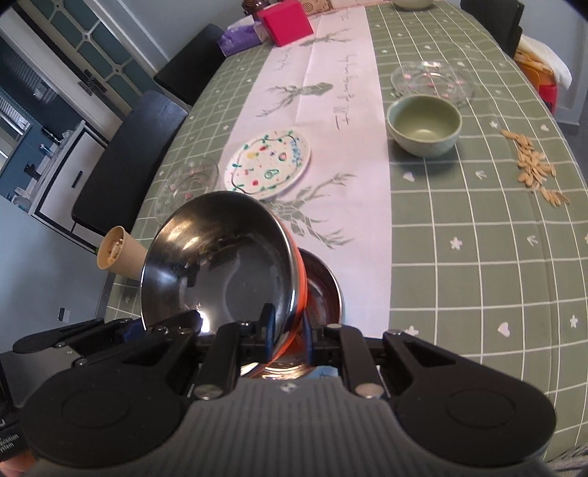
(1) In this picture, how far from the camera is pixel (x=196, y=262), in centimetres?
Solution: Its depth is about 19.3 cm.
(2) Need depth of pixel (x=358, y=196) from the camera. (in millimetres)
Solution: Roughly 328 mm.
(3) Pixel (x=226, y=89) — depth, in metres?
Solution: Around 0.621 m.
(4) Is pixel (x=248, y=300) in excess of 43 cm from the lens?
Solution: No
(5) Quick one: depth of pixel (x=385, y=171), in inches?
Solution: Its depth is about 12.9 in.
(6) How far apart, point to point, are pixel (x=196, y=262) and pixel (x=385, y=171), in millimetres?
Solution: roughly 257 mm
